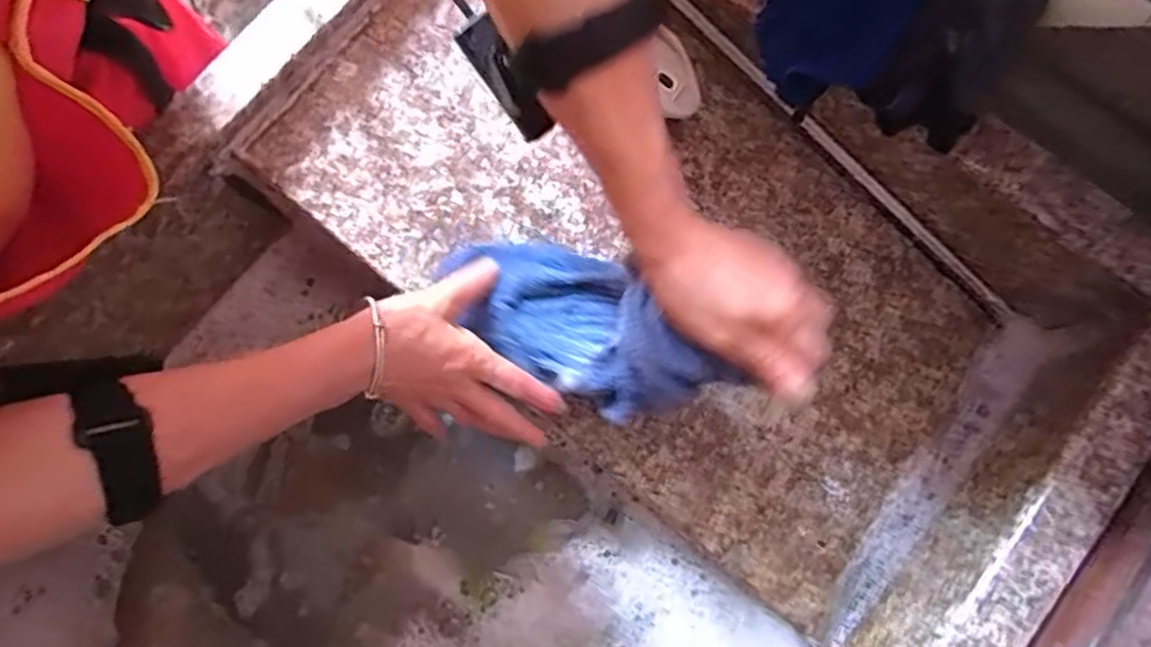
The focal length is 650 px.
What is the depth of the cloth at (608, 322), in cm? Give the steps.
Edges: (458, 247), (690, 399)
Physical span ≈ 18.1 cm
Span in pixels = √((690 − 458)² + (399 − 247)²) = 277 px
Distance = focal length × physical span ÷ span in pixels = 650 × 18.1 ÷ 277 = 42.5 cm
